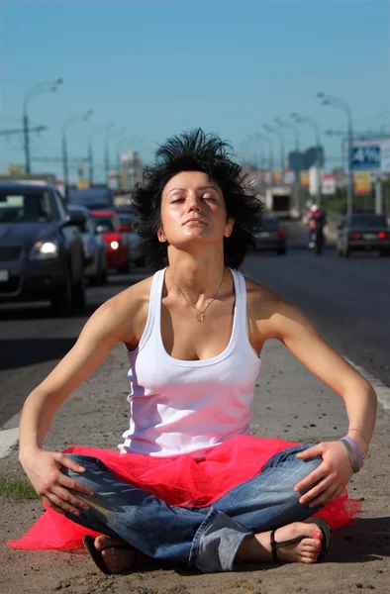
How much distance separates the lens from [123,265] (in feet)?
110

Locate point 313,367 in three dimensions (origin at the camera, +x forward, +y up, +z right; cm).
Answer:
(444, -25, 41)

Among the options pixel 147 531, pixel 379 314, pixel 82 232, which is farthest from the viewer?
pixel 82 232

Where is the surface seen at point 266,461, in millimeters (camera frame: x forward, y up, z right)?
(4453, -576, 251)

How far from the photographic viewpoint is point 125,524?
4215 mm

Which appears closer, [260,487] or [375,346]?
[260,487]

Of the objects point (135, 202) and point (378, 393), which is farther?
point (378, 393)

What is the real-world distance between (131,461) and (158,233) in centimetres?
84

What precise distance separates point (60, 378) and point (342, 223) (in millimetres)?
47442

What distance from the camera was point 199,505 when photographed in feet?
14.4

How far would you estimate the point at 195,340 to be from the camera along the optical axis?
4.49 metres

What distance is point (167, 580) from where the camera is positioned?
13.8 feet

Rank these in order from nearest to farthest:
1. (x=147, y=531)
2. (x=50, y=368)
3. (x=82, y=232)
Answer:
(x=147, y=531) < (x=50, y=368) < (x=82, y=232)

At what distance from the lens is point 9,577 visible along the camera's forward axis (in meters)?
4.34

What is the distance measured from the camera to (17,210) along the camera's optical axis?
1786cm

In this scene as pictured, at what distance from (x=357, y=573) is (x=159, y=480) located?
0.74 meters

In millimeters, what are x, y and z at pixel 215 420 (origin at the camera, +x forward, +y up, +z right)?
(4480, -434, 71)

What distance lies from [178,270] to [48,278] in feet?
43.0

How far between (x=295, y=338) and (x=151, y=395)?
0.54 metres

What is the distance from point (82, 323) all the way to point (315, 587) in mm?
12935

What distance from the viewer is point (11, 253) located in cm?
1741

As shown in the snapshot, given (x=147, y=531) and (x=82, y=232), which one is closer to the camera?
(x=147, y=531)

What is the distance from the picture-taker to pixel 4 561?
455 centimetres
